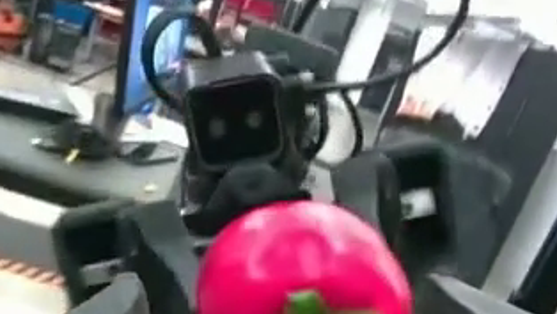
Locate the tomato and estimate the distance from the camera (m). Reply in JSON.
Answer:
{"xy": [305, 300], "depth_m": 0.149}

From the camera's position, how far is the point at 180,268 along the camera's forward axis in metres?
0.219

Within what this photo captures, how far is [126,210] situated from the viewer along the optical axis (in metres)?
0.240

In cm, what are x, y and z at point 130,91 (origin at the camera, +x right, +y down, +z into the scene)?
(-24.4, -10.7, 93.7)

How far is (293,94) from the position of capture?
28.5 cm

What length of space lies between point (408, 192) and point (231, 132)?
90 mm

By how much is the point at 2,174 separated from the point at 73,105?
1.045 feet

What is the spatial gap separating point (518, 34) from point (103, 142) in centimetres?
391.8

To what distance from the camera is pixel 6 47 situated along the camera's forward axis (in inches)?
205.20

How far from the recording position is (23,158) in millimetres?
933

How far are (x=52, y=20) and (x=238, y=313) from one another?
5.679m

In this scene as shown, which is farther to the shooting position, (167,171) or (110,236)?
(167,171)

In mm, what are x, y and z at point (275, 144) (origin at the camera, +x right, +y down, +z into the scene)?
(-2, -6, 280)

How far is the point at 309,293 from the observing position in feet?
0.493

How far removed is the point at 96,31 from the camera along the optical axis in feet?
17.442

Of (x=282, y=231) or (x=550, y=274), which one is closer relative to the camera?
(x=282, y=231)

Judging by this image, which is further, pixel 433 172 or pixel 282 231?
pixel 433 172

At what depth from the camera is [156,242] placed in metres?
0.233
